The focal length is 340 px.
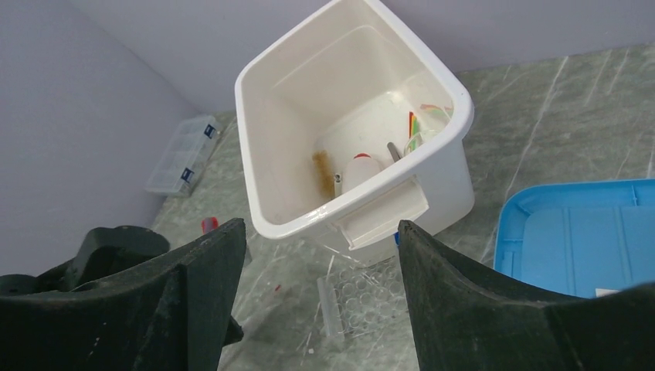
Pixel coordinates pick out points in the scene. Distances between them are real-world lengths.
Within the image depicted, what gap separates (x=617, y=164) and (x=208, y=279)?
16.99 inches

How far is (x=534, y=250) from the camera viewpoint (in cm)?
34.6

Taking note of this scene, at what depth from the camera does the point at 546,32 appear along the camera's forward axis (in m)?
0.44

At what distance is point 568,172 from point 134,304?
0.44 m

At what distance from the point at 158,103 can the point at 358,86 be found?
0.53 meters

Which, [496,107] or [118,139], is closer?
[496,107]

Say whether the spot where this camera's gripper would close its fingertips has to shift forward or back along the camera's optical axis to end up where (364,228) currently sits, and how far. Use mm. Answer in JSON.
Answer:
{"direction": "forward", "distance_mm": 162}

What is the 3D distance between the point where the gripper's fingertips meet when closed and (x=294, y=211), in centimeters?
24.5

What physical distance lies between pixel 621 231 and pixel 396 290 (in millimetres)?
234

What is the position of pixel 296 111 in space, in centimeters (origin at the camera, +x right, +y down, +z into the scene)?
(-6.4, -12.3, 57.2)

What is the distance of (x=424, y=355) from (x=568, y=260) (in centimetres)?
29.9

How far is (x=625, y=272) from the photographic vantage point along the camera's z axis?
29.7 cm

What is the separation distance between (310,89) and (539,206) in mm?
373

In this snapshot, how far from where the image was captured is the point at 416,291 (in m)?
0.12

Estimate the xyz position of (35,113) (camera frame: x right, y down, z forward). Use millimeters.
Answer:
(-554, -132, 617)

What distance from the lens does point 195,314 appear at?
0.315 feet

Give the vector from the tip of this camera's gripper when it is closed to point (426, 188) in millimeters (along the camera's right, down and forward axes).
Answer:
(93, -14, 164)

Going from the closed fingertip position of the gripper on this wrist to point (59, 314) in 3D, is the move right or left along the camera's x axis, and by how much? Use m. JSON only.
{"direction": "left", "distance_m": 0.035}

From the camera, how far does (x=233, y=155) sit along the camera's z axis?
2.422ft

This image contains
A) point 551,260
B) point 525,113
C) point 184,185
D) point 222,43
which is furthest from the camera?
point 184,185

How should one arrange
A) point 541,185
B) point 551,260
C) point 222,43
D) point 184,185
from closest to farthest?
1. point 551,260
2. point 541,185
3. point 222,43
4. point 184,185

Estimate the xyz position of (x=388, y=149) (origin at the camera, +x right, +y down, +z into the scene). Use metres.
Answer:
(0.086, -0.053, 0.521)

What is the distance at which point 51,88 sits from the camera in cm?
63.6

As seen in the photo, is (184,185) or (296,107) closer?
(296,107)

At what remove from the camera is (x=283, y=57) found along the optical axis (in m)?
0.51

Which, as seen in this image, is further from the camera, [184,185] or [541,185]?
[184,185]

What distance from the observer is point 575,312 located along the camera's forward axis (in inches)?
1.67
